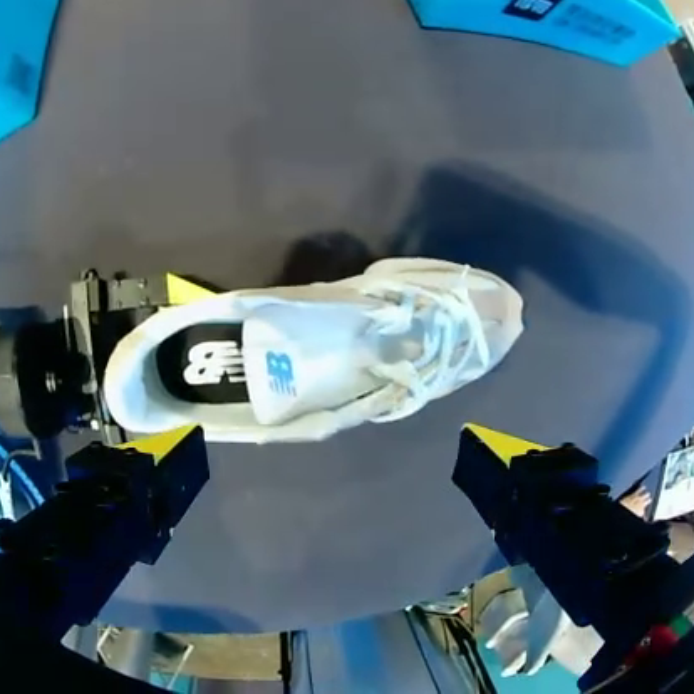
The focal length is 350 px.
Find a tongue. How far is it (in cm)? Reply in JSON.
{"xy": [307, 357], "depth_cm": 18.5}
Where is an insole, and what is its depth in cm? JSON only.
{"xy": [200, 359], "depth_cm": 22.6}
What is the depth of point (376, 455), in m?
0.290
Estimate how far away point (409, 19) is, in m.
0.269
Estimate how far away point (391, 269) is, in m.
0.262
